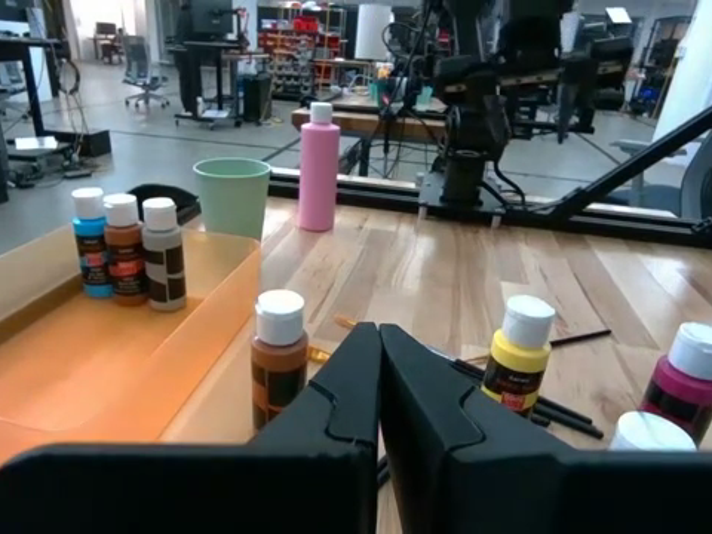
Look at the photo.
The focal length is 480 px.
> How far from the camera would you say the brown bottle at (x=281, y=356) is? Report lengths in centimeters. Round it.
Approximately 26 cm
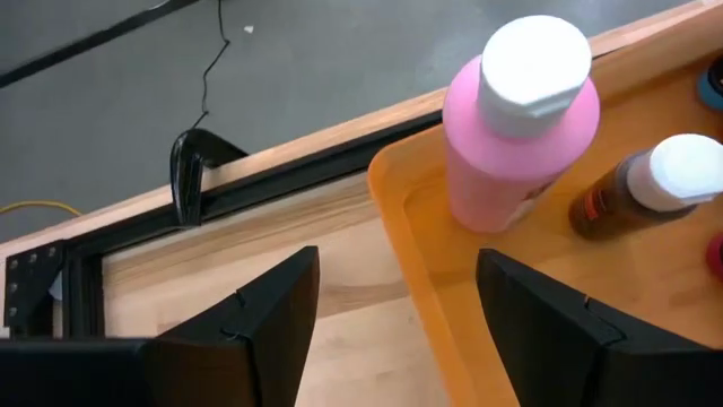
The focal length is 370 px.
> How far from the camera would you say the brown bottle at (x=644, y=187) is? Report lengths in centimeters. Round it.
Approximately 15 cm
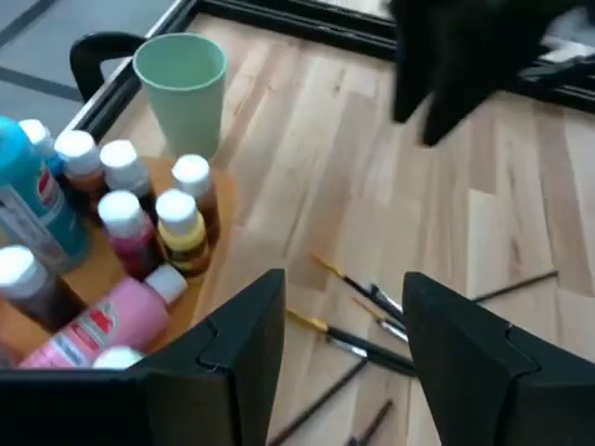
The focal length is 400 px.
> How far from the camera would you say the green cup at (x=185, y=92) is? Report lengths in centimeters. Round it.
Approximately 35 cm
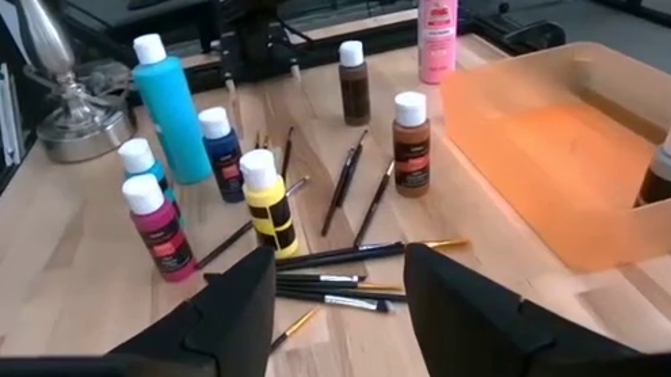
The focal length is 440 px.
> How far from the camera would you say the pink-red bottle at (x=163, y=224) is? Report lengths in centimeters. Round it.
Approximately 35 cm
